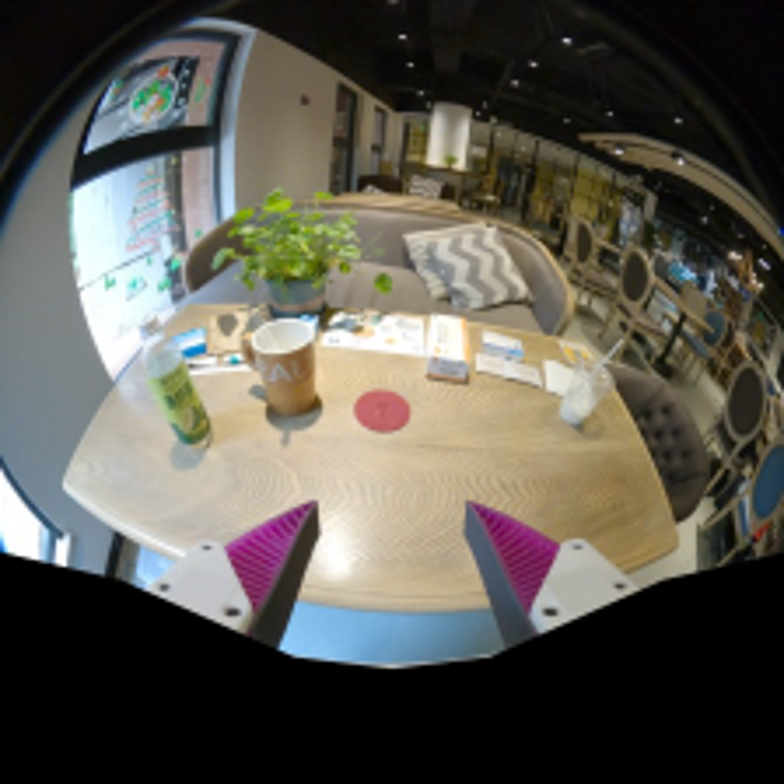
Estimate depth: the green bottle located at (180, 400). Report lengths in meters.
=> I'd estimate 0.331 meters.
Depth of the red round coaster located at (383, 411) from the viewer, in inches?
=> Looks like 19.4 inches.
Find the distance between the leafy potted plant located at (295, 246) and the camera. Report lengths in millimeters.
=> I'd say 510 millimeters.
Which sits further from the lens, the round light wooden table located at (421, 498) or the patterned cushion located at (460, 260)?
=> That's the patterned cushion.
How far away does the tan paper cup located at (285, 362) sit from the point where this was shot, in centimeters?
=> That's 38.6 centimeters.
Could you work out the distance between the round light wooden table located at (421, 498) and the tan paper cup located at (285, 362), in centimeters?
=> I get 25.4 centimeters.
